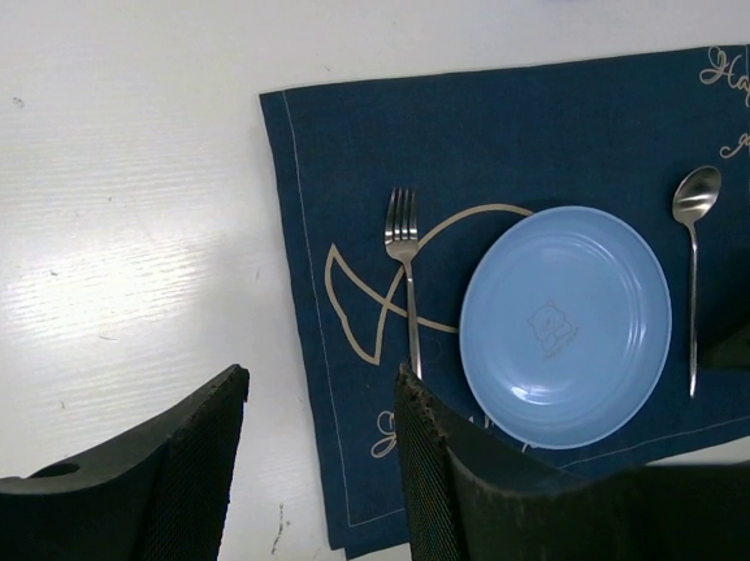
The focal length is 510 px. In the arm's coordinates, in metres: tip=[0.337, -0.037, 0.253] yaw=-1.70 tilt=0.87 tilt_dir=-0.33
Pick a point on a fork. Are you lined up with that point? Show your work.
Fork: at (404, 260)
Going straight down, the gripper lands at: (257, 328)
Offset right in the picture ~ 0.113 m
Offset up in the picture ~ 0.052 m
Picture right, in the arm's axes = (cos(yaw), sin(yaw)) = (cos(-1.70), sin(-1.70)) = (-0.129, -0.992)
Picture up, in the arm's axes = (-sin(yaw), cos(yaw)) = (0.992, -0.129)
Move = offset right * picture right + offset up * picture up = 0.113 * (-0.129, -0.992) + 0.052 * (0.992, -0.129) = (0.037, -0.119) m
Goal = tip + move = (0.337, -0.037) + (0.037, -0.119) = (0.374, -0.156) m
Length of the move = sqrt(0.037**2 + (-0.119)**2) = 0.125 m
Lined up (within 0.02 m)? 0.125 >= 0.02, so no
